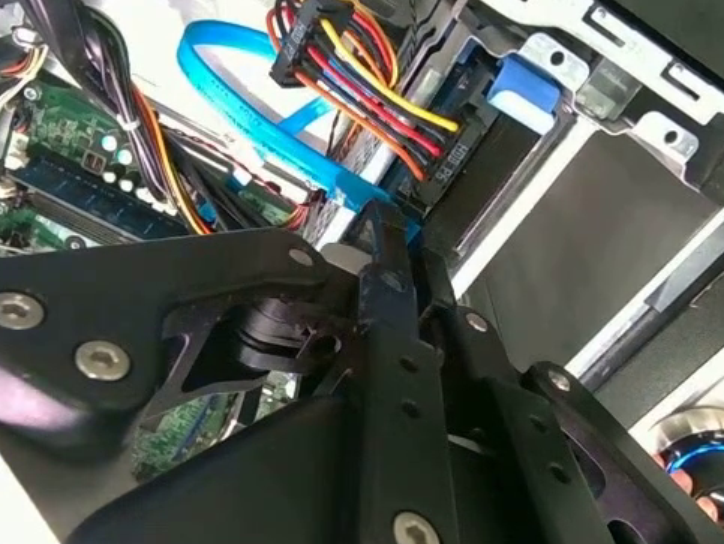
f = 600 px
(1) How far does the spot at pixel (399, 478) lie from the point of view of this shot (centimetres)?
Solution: Approximately 7 cm
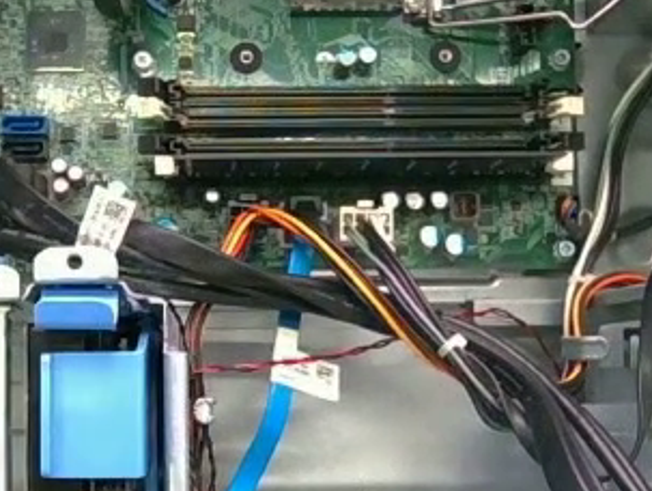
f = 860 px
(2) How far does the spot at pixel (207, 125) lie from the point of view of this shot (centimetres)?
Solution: Approximately 31 cm
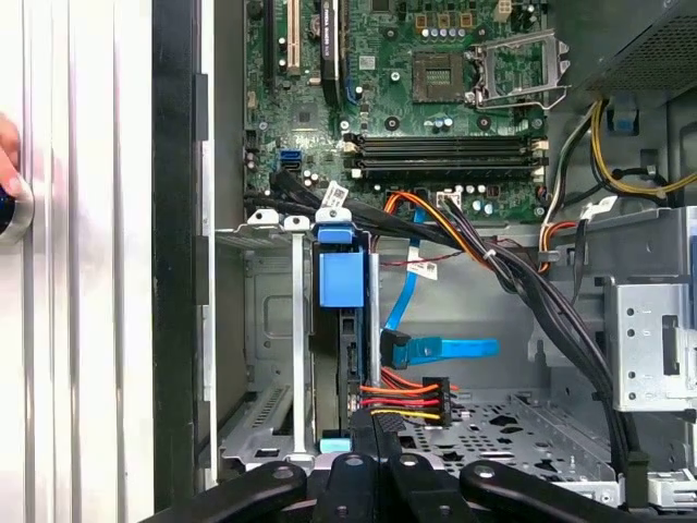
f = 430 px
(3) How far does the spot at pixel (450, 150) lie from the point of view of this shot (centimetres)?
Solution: Approximately 34 cm
